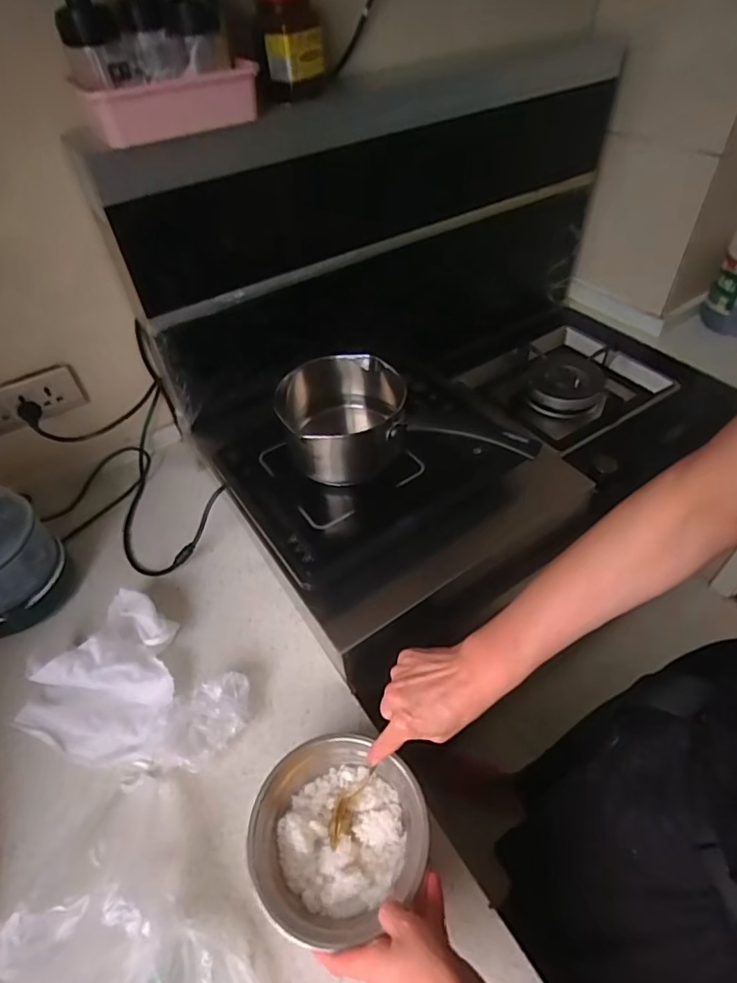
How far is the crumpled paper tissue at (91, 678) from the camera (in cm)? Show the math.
Endpoints: (120, 590), (120, 762)
Physical size ≈ 20.8 cm
Size in the image = 762 − 590 = 172 px
Focal length ≈ 520 px
Depth = focal length × physical size / size in the image = 520 × 20.8 / 172 = 62.9 cm
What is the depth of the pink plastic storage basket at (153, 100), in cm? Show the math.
Endpoints: (85, 114), (257, 94)
Physical size ≈ 19.7 cm
Size in the image = √((257 − 85)² + (114 − 94)²) = 173 px
Depth = focal length × physical size / size in the image = 520 × 19.7 / 173 = 59.2 cm
